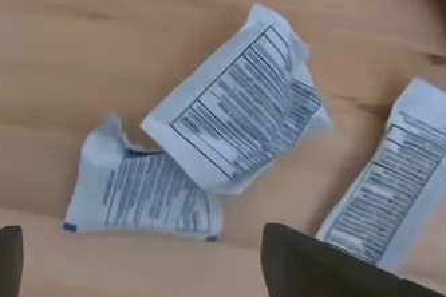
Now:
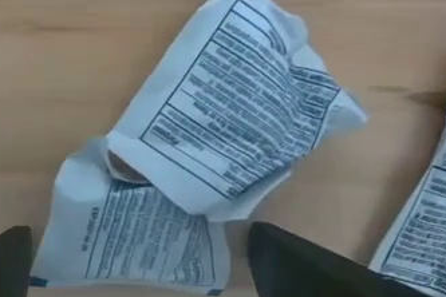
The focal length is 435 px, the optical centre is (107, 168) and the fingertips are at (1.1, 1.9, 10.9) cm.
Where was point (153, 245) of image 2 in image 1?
[158, 199]
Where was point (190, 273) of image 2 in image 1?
[189, 223]
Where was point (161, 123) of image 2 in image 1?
[189, 115]
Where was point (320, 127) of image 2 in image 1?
[302, 131]
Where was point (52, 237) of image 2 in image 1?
[80, 193]
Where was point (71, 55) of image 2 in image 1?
[111, 42]
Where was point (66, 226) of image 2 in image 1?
[90, 185]
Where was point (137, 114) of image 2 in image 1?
[171, 105]
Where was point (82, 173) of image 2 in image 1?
[103, 142]
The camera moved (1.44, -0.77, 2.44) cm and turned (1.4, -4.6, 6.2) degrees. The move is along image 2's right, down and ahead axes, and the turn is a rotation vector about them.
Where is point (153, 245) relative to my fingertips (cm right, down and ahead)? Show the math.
Match in image 1: (158, 199)
Lens distortion: small
Corrected for the turn = (158, 199) rotated by (-1.4, 4.6, -6.2) degrees = (198, 202)
Disparity in x = 198 - 153 = 45 px
Pixels from centre = 198 - 107 = 91 px
Depth = (focal length · move right - pixels from centre · move ahead) / disparity = (435 · 1.44 - 91 · 2.44) / 45 = (626.4 - 222.04) / 45 = 404.36 / 45 = 9.0 cm
Right of the camera = (x - centre x) · depth / focal length = (153 - 107) · 9.0 / 435 = 1.0 cm
Down from the camera = (y - centre y) · depth / focal length = (245 - 168) · 9.0 / 435 = 1.6 cm
From the fingertips = (right, down, depth) - fingertips = (1.0, 1.6, 9.0) - (1.1, 1.9, 10.9) = (-0.1, -0.3, -1.9) cm
Is that point where the fingertips would close? yes
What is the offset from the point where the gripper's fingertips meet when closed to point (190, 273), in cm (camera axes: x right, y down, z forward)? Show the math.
Match in image 1: (189, 223)
Lens distortion: small
Corrected for the turn = (189, 223) rotated by (-1.4, 4.6, -6.2) degrees = (232, 224)
Disparity in y = 224 - 273 = -49 px
Pixels from centre = 224 - 168 = 56 px
Depth = (focal length · move down - pixels from centre · move ahead) / disparity = (435 · (-0.77) - 56 · 2.44) / (-49) = (-334.95 - 136.64) / (-49) = -471.59 / (-49) = 9.6 cm
Right of the camera = (x - centre x) · depth / focal length = (190 - 107) · 9.6 / 435 = 1.8 cm
Down from the camera = (y - centre y) · depth / focal length = (273 - 168) · 9.6 / 435 = 2.3 cm
From the fingertips = (right, down, depth) - fingertips = (1.8, 2.3, 9.6) - (1.1, 1.9, 10.9) = (0.7, 0.4, -1.3) cm
Is that point where the fingertips would close? yes
